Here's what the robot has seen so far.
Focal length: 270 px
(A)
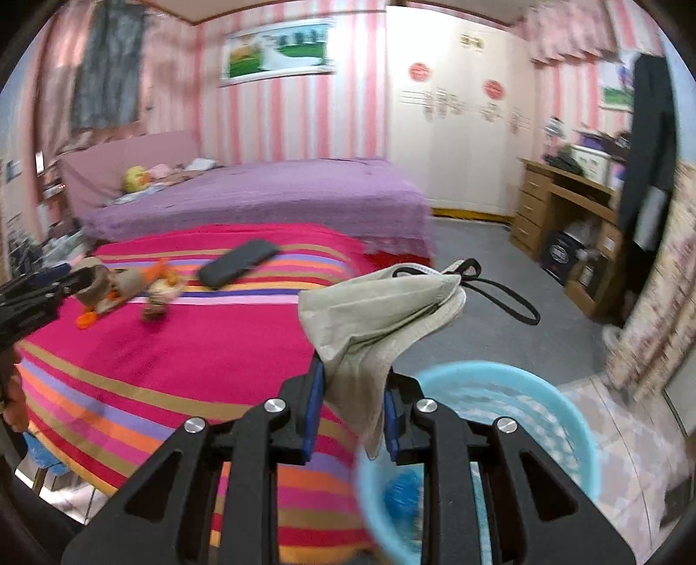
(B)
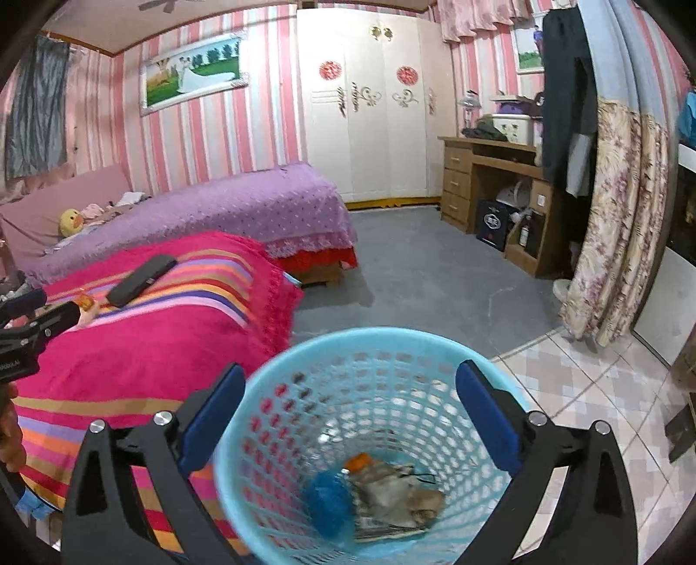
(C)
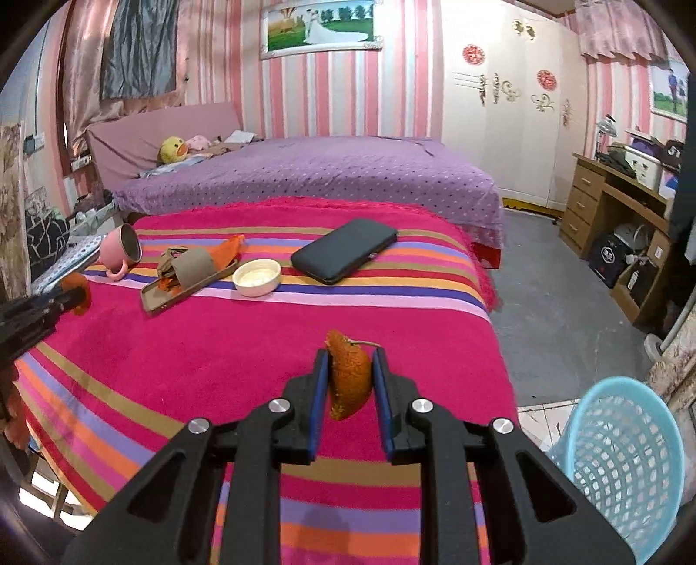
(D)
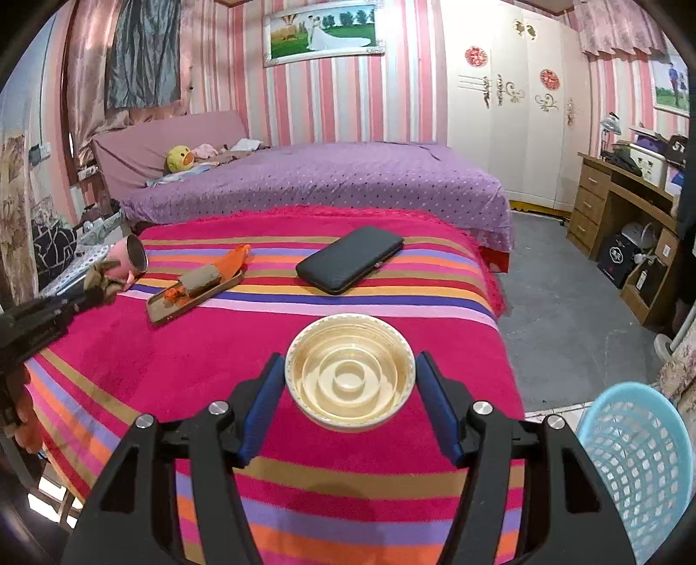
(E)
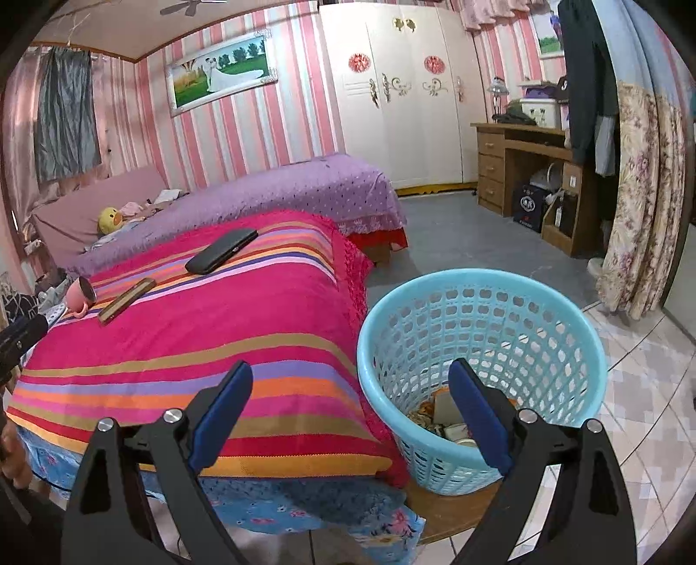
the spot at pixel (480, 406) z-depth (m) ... 0.08
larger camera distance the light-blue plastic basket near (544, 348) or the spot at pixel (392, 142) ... spot at pixel (392, 142)
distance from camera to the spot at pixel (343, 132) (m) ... 2.16
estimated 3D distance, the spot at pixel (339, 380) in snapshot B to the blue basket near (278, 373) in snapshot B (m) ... 0.08
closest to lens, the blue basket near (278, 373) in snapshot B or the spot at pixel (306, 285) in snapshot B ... blue basket near (278, 373) in snapshot B
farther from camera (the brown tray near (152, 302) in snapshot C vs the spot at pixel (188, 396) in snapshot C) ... brown tray near (152, 302) in snapshot C
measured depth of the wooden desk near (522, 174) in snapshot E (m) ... 1.60
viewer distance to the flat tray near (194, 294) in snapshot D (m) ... 0.31
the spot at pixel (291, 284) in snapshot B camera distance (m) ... 0.58
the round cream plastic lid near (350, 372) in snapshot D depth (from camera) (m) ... 0.12
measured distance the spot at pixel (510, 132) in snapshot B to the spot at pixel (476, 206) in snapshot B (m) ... 0.65
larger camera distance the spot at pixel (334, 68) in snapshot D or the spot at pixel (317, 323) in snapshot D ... spot at pixel (334, 68) in snapshot D
